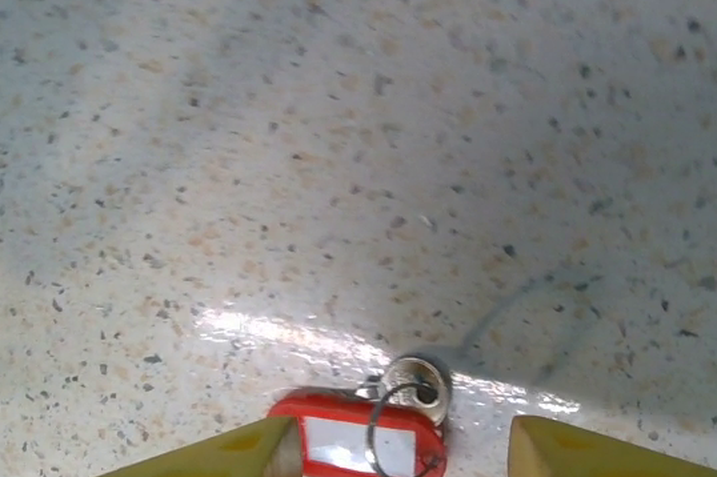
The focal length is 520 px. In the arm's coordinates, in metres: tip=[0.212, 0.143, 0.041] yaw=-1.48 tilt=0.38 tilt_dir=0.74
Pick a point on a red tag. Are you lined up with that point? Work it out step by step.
Red tag: at (333, 420)
Spot straight below the gripper: (436, 373)
Error right in the image: about -0.026 m
Error up in the image: about -0.014 m
Image right, in the arm's axes = (cos(yaw), sin(yaw)) = (cos(-1.48), sin(-1.48)) = (0.091, -0.996)
Image up, in the arm's axes = (-sin(yaw), cos(yaw)) = (0.996, 0.091)
Move = error right * image right + error up * image up = -0.026 * (0.091, -0.996) + (-0.014) * (0.996, 0.091) = (-0.016, 0.025) m
Goal = tip + move = (0.212, 0.143) + (-0.016, 0.025) = (0.196, 0.168) m
Length of the move = sqrt((-0.016)^2 + 0.025^2) = 0.030 m
Lined up (within 0.02 m)? 0.030 >= 0.02, so no
